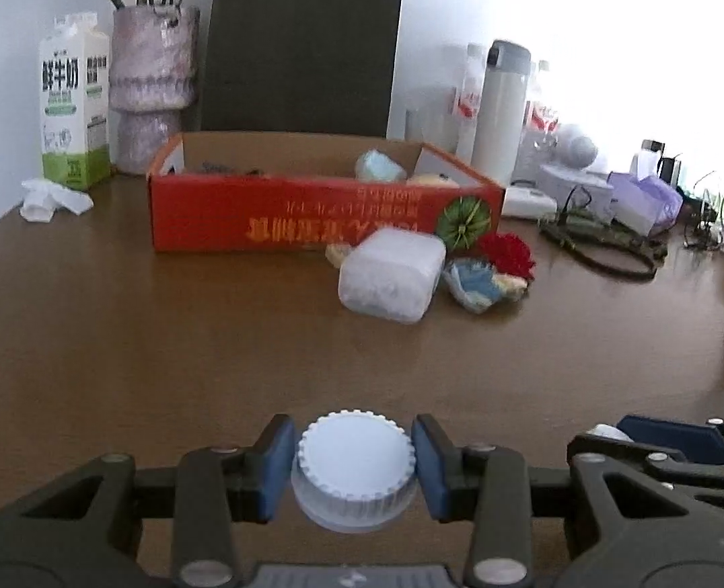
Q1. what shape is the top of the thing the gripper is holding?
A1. round, with a ridged edge

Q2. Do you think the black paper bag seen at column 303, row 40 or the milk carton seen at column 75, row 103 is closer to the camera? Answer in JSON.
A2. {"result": "milk carton"}

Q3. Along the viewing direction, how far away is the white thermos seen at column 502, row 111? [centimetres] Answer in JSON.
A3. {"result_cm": 64.2}

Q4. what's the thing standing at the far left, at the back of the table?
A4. it's a white and green milk carton with chinese writing on it.

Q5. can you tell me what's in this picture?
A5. a gripper holds a round white cap over a brown table, with an open red cardboard box, a milk carton, bottles and other odds and ends further back.

